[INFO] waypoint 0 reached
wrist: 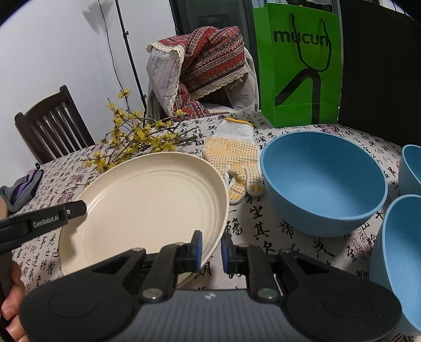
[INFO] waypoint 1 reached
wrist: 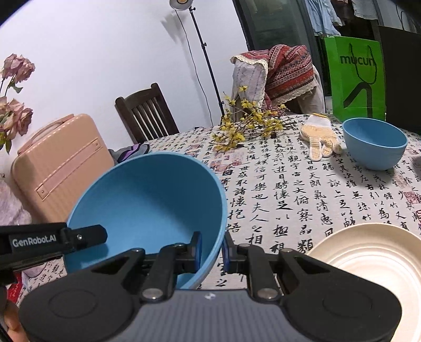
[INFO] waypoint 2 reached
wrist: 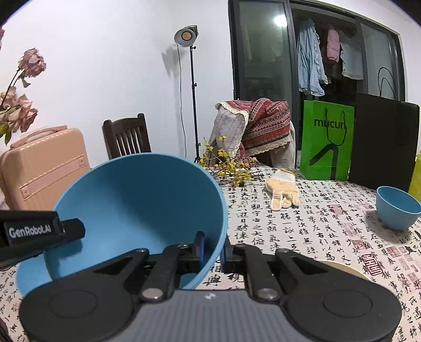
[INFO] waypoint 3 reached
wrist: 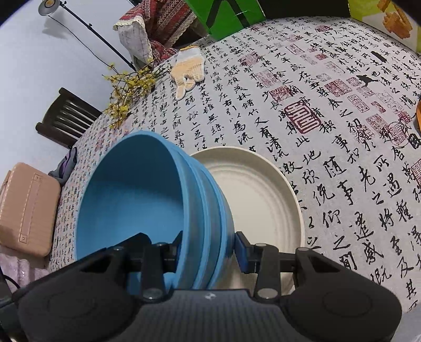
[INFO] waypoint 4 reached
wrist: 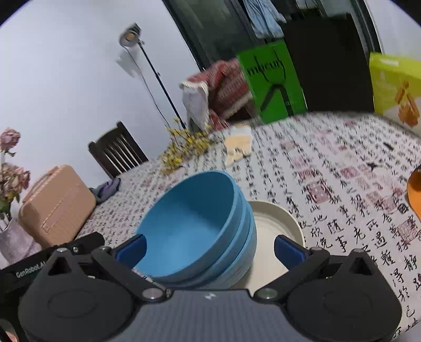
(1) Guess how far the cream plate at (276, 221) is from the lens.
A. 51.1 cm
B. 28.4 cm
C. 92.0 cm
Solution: B
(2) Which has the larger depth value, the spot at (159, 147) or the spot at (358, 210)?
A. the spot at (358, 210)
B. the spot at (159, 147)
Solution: B
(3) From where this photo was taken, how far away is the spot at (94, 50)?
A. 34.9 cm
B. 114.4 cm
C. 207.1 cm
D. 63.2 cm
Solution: B
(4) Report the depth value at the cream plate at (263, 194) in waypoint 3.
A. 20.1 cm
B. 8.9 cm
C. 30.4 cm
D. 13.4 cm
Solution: A
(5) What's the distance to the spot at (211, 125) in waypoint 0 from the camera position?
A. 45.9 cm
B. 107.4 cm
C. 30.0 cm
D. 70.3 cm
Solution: A
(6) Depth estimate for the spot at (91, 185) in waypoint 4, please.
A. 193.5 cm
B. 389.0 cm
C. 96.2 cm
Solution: C
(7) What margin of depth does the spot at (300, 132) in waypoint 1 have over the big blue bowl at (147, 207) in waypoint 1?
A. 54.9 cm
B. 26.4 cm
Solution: B
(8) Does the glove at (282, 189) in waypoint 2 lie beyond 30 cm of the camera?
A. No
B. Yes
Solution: B
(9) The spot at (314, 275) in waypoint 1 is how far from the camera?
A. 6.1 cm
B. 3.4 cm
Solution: A
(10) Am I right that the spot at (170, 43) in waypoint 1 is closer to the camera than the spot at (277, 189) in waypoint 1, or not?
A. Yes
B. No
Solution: B
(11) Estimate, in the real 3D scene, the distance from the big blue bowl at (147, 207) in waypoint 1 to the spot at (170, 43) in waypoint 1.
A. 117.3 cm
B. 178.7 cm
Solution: B
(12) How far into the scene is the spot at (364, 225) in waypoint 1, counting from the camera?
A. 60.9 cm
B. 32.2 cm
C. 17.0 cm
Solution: C
